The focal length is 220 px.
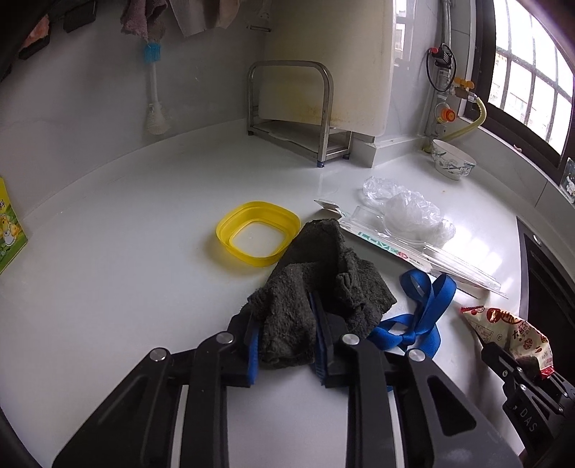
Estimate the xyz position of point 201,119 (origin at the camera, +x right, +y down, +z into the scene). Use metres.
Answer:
(-0.170, -0.239, 0.361)

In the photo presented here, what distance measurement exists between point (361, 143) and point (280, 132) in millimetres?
153

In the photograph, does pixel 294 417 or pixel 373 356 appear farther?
pixel 294 417

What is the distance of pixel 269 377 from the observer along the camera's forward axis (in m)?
0.125

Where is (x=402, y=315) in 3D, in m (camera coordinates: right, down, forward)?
(0.093, 0.060, 0.154)

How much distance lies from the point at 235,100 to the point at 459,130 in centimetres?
54.7

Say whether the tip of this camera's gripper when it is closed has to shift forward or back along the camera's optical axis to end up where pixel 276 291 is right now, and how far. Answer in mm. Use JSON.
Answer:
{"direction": "back", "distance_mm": 22}

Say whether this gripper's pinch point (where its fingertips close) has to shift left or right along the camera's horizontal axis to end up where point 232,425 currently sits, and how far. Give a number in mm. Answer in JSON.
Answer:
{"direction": "left", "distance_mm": 34}

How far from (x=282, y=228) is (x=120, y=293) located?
0.175 m

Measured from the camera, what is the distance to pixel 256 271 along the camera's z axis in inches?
7.40

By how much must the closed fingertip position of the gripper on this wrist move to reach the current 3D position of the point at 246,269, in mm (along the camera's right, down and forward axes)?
(-36, -10, 58)

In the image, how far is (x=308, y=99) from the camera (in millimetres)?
288

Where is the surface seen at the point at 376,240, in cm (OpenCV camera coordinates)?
(8.8, -0.1, 20.7)

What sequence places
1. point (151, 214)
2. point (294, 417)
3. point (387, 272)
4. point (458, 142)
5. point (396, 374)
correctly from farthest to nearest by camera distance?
point (458, 142) → point (151, 214) → point (387, 272) → point (294, 417) → point (396, 374)

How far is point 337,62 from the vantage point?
22.7 centimetres

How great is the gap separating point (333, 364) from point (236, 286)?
122 mm

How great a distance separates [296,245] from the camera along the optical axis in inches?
6.20

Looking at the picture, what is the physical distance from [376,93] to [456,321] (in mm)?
276

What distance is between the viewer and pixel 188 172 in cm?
31.5

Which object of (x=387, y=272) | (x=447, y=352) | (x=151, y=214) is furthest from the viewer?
(x=151, y=214)

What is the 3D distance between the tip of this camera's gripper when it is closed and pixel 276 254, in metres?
0.063

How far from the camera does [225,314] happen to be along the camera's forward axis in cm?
15.7

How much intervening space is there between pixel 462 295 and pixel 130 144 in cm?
53.5

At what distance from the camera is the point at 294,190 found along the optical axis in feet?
0.924

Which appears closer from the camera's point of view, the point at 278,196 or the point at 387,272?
the point at 387,272

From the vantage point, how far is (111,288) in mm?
159

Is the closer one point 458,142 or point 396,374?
point 396,374
